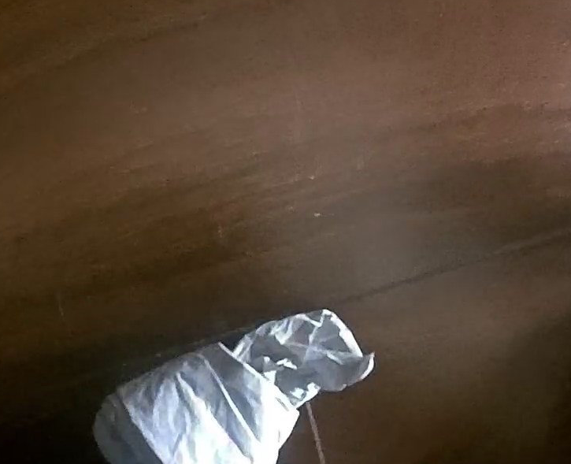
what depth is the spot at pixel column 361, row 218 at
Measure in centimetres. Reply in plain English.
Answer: Its depth is about 17.2 centimeters.
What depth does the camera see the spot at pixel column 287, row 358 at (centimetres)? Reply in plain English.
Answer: 13.9 centimeters, roughly.
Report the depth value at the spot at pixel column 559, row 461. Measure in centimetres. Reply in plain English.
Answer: It's roughly 19.0 centimeters from the lens.
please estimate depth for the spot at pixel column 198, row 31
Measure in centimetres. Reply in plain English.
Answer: The depth is 16.3 centimeters.
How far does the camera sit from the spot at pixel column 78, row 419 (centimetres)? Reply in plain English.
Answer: 15.9 centimeters or so.
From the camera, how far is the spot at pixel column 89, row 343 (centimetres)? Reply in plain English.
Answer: 15.9 centimeters, roughly.
